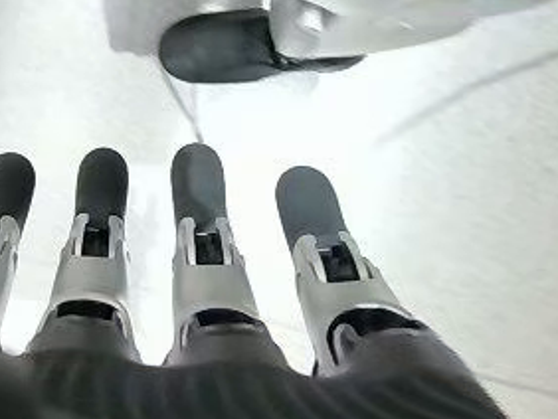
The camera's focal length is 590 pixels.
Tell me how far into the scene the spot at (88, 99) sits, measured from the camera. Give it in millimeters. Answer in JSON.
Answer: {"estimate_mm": 517}
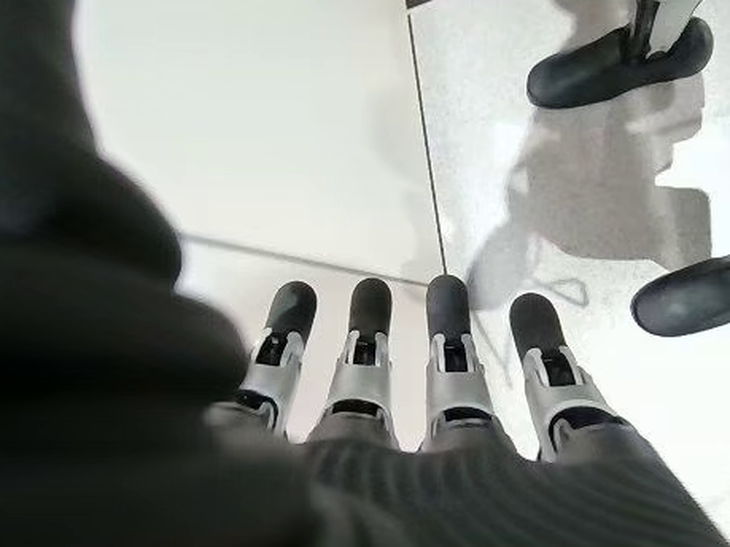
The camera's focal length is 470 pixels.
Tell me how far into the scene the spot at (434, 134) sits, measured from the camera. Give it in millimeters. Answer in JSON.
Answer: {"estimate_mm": 578}
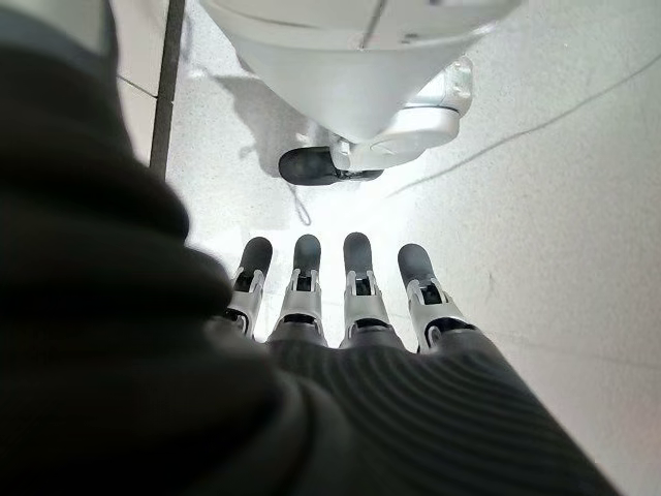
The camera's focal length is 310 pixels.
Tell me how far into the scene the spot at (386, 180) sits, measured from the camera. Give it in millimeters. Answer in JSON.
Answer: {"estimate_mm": 516}
